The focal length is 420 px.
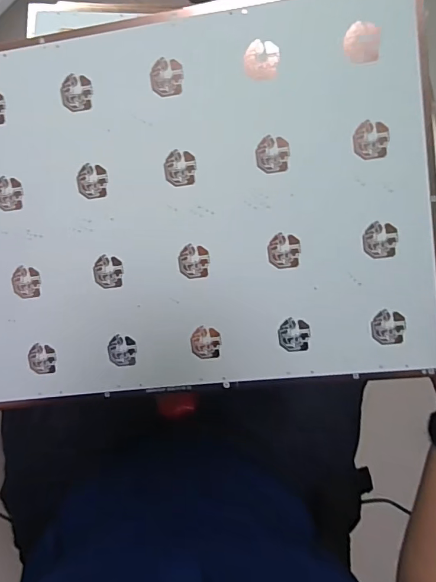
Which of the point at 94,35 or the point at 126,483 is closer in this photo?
the point at 94,35

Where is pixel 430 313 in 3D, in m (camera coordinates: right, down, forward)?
(0.155, 0.011, 0.346)

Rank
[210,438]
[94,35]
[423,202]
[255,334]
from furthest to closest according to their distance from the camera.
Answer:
[210,438] > [255,334] > [423,202] > [94,35]

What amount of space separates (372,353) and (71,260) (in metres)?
0.244

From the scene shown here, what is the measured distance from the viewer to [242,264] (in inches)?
13.11

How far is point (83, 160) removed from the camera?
300 millimetres

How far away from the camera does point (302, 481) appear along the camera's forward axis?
513 millimetres

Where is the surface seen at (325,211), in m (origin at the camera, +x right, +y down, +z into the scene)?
(0.079, -0.062, 0.320)

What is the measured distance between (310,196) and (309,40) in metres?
0.111

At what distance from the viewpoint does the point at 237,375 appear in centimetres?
36.5

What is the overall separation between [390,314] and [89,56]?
29.7 cm

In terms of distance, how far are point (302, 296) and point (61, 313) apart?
193mm

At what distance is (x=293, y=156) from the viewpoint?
0.305m

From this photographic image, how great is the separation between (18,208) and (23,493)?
1.111 ft

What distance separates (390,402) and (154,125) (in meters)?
0.443

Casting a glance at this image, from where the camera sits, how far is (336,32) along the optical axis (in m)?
0.274

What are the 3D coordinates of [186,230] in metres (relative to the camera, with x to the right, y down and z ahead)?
(-0.025, -0.048, 0.323)

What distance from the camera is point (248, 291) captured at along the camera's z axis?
1.118 ft

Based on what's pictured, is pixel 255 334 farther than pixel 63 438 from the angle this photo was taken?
No

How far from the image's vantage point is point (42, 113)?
0.937ft

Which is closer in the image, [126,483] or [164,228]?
[164,228]

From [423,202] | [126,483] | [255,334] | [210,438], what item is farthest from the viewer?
[210,438]

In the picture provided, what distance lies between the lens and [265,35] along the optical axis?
27.4cm
